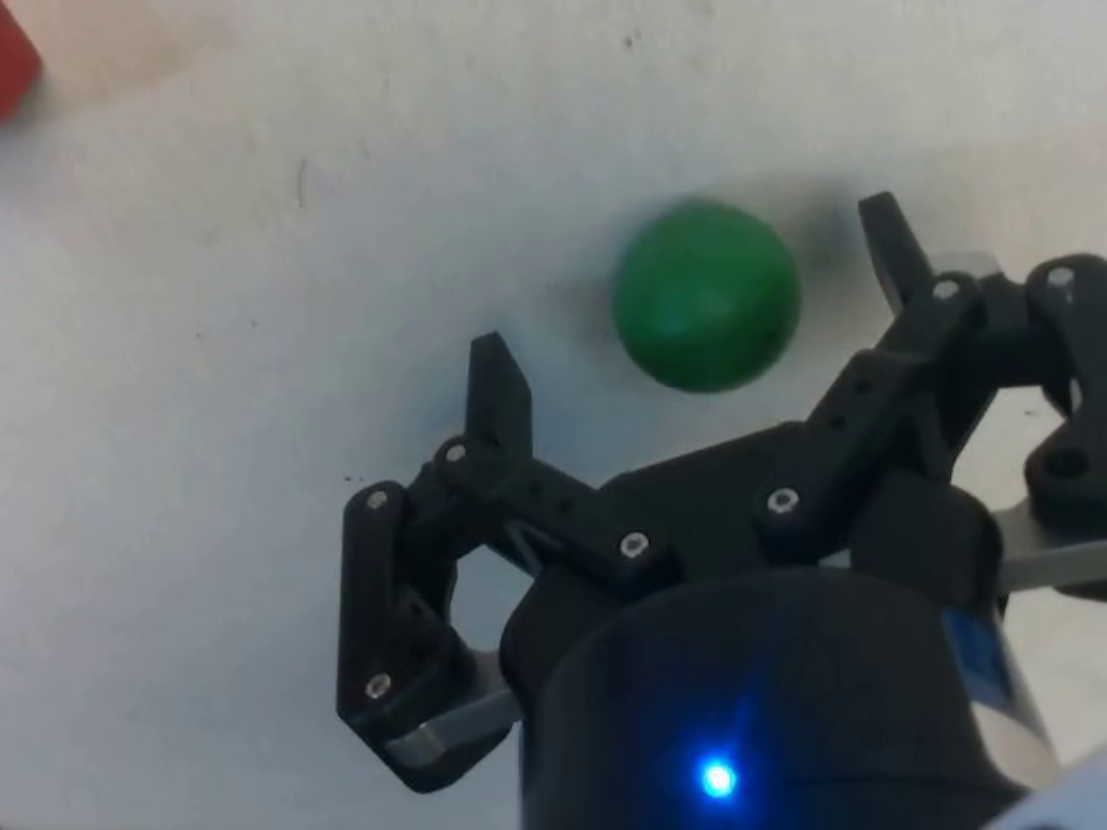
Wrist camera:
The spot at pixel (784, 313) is 3 centimeters above the table.
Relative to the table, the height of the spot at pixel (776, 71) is 0 centimeters.
